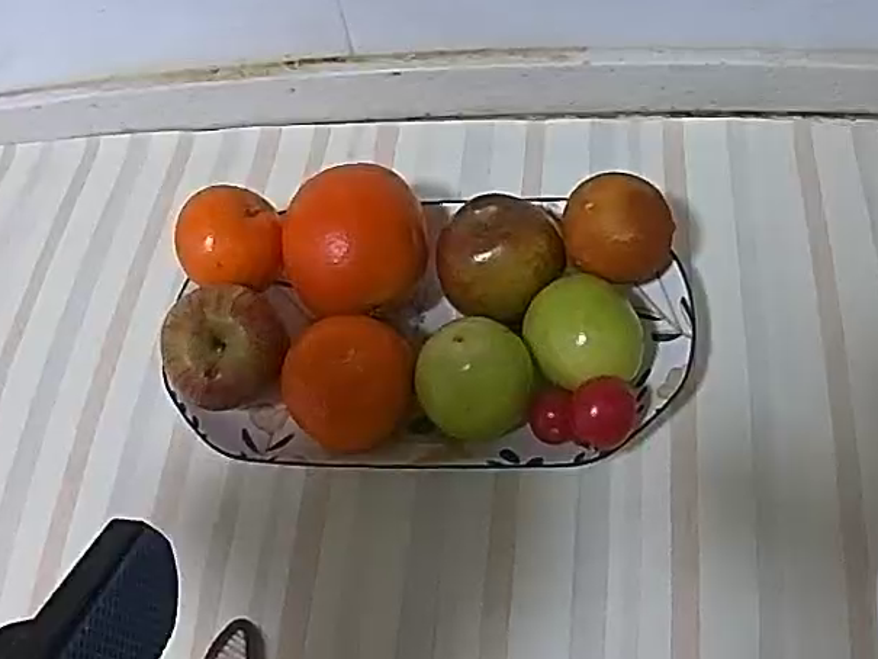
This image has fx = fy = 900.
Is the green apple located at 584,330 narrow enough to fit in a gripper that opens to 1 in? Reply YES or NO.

NO.

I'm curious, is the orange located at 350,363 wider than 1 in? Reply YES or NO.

YES.

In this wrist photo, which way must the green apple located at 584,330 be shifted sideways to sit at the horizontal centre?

left

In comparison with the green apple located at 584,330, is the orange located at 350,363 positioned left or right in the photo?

left

